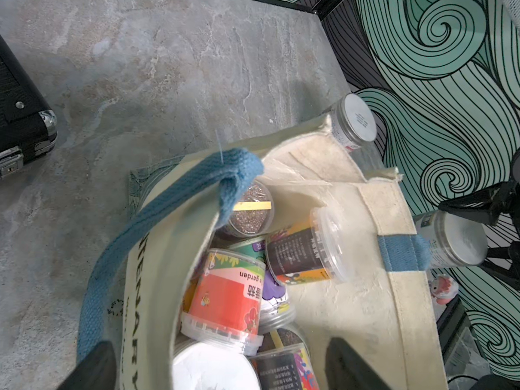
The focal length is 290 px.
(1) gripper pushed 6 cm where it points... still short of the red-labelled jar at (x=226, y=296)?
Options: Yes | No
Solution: Yes
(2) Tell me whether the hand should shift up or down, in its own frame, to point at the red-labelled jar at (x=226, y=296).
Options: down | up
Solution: down
